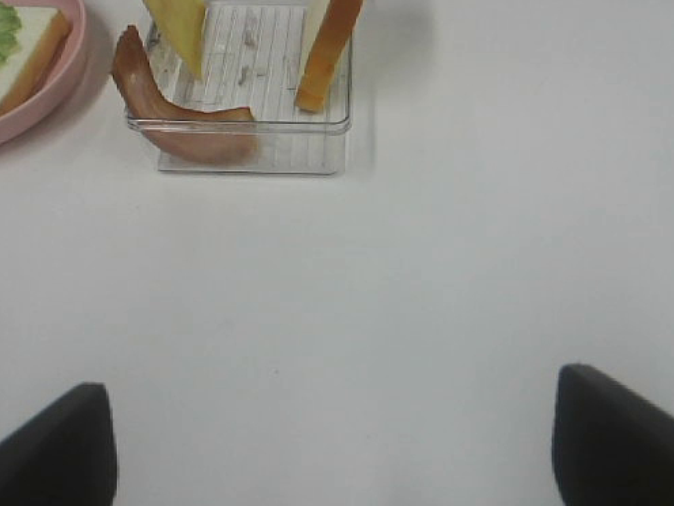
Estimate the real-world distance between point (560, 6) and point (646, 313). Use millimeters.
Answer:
265 millimeters
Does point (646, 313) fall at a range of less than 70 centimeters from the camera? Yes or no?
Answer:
Yes
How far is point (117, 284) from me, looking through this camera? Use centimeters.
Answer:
38.5 centimeters
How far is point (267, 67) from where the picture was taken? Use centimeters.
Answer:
48.6 centimeters
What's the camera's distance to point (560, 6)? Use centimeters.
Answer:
52.2 centimeters
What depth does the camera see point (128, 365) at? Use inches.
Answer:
14.1 inches
